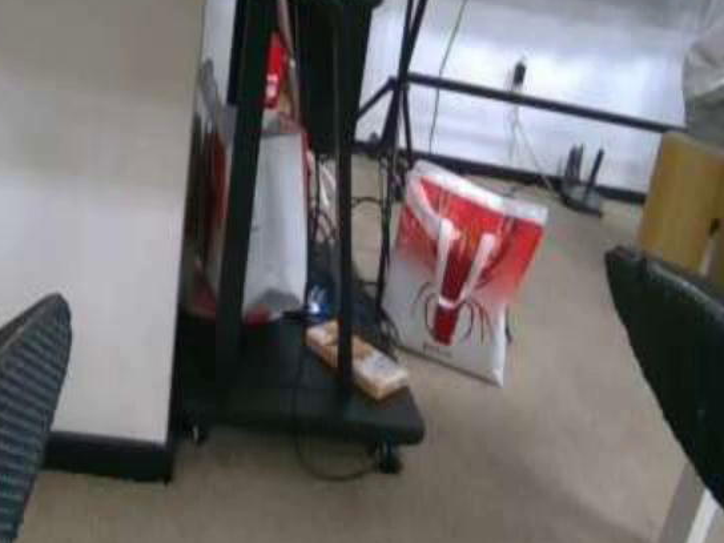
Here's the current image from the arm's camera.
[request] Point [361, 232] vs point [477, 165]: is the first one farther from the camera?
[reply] No
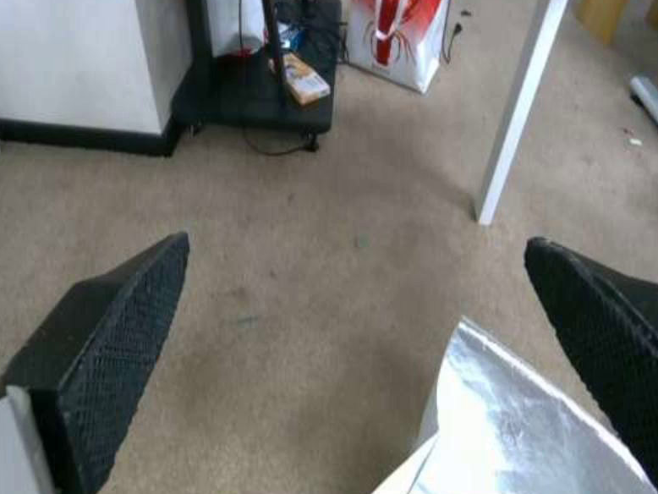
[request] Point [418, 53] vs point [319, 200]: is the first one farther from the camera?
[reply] Yes
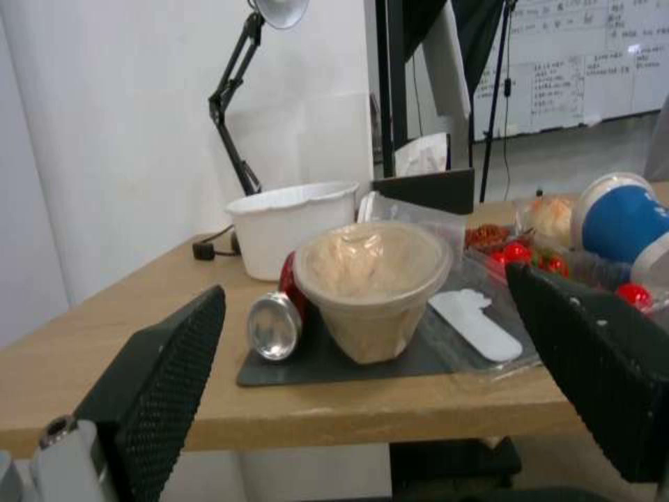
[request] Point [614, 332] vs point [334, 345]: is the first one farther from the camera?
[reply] No
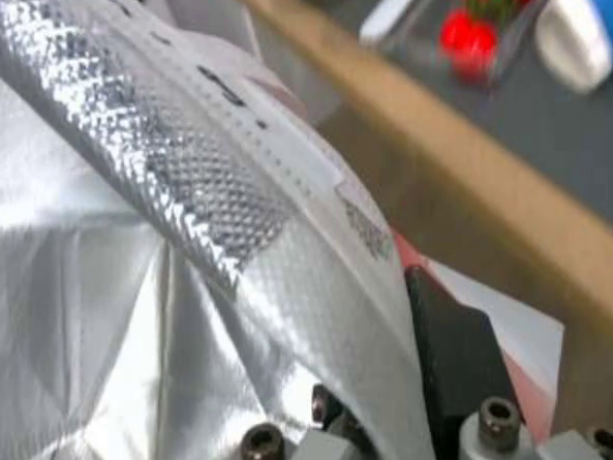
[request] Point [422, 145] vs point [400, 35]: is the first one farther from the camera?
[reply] No
